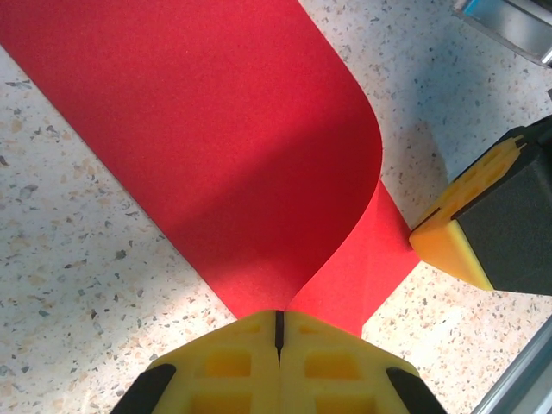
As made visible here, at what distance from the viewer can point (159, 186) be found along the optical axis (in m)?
0.13

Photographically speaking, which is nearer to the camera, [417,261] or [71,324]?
[71,324]

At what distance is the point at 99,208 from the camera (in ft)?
0.40

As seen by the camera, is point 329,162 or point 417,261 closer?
point 329,162

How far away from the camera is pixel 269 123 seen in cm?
14.5

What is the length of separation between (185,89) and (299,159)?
0.06 m

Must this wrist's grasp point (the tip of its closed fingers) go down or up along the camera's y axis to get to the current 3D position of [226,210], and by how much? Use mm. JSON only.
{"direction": "up", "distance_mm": 33}

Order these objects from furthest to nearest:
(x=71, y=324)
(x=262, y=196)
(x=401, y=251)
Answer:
(x=401, y=251), (x=262, y=196), (x=71, y=324)

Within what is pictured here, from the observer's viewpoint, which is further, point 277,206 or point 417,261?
point 417,261

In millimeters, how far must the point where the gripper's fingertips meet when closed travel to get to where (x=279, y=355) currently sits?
27

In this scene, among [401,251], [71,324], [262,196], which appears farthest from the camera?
[401,251]

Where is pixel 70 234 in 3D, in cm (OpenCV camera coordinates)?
(-7.3, 1.0, 11.7)

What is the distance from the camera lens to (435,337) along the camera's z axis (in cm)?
18.5

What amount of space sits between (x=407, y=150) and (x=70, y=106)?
152 mm

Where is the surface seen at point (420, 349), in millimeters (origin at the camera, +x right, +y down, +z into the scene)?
(78, 78, 181)

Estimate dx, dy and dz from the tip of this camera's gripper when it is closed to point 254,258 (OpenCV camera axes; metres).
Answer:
(-0.010, -0.012, 0.051)

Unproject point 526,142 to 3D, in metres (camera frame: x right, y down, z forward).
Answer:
(0.098, -0.025, 0.130)

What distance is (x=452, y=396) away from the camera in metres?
0.19

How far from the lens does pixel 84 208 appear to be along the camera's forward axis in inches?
4.68

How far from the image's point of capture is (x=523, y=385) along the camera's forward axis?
0.22m

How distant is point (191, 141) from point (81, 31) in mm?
53

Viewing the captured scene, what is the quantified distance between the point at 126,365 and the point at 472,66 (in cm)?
23.0

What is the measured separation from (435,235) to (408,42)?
10.2 cm

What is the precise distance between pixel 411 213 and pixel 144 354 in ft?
0.47

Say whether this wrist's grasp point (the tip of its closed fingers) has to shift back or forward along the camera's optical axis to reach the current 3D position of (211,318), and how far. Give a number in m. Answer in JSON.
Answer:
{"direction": "forward", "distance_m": 0.044}

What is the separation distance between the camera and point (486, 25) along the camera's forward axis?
0.11m

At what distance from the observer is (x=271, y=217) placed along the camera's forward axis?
14.7 cm
